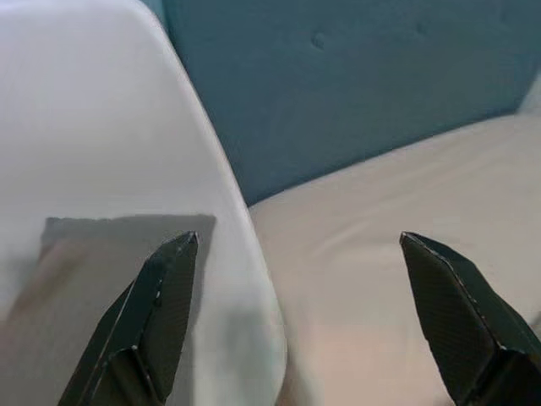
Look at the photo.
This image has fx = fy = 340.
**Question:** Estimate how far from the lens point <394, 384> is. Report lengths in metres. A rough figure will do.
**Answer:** 0.44

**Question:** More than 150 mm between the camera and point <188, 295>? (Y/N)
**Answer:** N

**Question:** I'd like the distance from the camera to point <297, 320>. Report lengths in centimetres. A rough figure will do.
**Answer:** 50

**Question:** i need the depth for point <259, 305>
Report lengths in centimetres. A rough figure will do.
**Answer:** 49

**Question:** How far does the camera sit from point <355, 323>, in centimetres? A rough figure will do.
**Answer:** 50

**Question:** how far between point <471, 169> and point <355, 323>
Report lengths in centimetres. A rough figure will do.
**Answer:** 48

